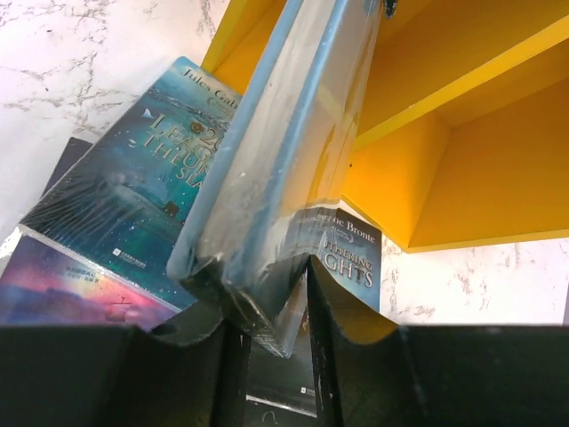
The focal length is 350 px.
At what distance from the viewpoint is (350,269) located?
1.231 ft

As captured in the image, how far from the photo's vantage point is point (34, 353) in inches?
1.29

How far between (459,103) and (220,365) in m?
0.544

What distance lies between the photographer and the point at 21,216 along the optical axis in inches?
11.21

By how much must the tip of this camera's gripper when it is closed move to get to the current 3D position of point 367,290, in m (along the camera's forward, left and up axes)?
(0.228, -0.094, -0.062)

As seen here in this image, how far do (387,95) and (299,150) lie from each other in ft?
0.874

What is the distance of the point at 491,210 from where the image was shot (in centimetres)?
38.0

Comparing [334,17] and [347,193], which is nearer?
[334,17]

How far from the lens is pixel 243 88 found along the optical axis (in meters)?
0.389

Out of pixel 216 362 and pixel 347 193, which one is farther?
pixel 347 193

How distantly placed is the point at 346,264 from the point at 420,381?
347 mm

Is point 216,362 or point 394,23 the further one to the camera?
point 394,23

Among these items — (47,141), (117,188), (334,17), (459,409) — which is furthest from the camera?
(47,141)

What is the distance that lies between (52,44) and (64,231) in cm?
19.3

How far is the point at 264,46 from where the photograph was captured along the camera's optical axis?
1.334 feet

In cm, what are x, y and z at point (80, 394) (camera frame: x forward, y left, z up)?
(3.0, 1.8, -1.6)

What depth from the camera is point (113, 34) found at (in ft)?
1.128

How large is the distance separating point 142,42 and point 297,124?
1.097ft

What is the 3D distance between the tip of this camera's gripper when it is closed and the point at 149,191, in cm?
17.4

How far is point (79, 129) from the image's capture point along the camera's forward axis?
31.5 centimetres

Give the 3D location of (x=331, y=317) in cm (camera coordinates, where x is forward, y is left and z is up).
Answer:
(8.4, -1.2, -2.5)

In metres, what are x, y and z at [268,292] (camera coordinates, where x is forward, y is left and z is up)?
(0.094, 0.004, -0.021)

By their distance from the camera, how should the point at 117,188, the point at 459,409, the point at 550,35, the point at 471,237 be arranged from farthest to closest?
the point at 471,237 > the point at 117,188 > the point at 550,35 > the point at 459,409

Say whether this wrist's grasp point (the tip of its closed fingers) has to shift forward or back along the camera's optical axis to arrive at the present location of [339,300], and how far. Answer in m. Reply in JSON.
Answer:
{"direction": "back", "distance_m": 0.053}

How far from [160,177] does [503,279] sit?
548mm

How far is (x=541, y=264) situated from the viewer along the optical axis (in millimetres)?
613

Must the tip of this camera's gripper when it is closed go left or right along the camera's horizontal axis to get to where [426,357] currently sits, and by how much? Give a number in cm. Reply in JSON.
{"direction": "right", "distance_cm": 1.6}
